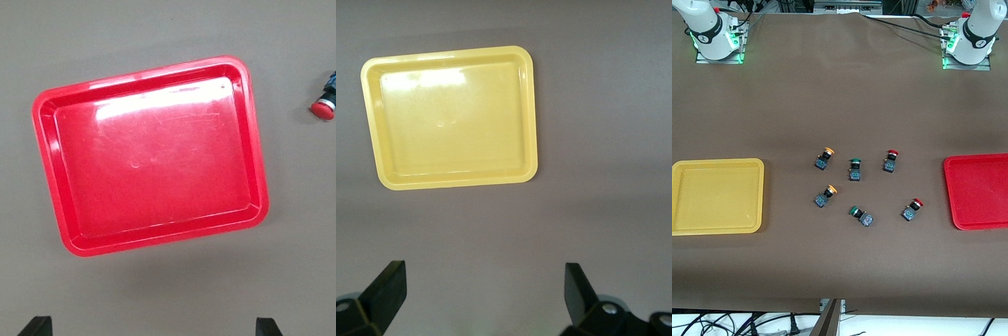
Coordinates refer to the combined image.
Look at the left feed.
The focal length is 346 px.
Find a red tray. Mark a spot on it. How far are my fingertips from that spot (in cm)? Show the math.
Where the fingertips would meet: at (155, 325), depth ~ 16.4 cm
Red tray: at (152, 156), depth ~ 54.8 cm
Forward = object depth - fingertip depth = 54.8 - 16.4 = 38.4 cm
Right of the fingertips ~ -2.9 cm
Down from the fingertips ~ -12.4 cm
Total distance = sqrt(forward**2 + right**2 + down**2) = sqrt(38.4**2 + (-2.9)**2 + (-12.4)**2) = 40.5 cm
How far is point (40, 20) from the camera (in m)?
0.521
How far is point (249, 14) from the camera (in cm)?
52.0
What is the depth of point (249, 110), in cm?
51.3
